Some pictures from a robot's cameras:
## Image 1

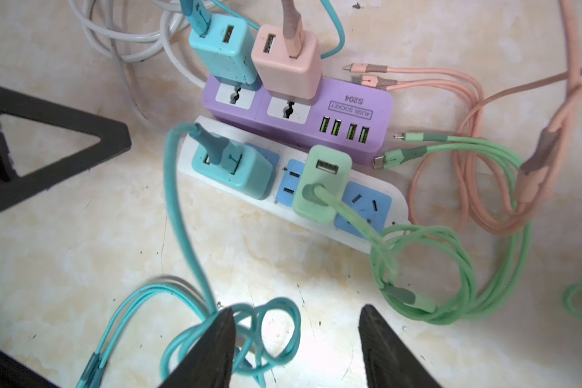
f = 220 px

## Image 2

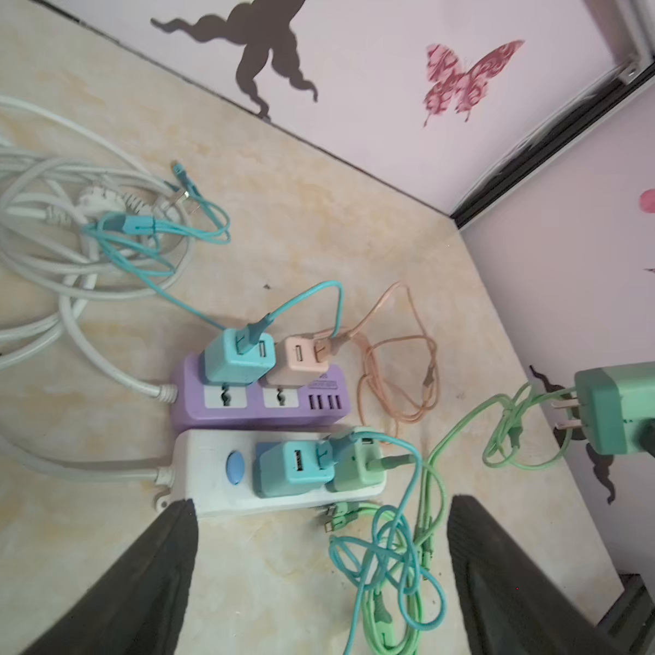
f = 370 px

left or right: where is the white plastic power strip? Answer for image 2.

Left

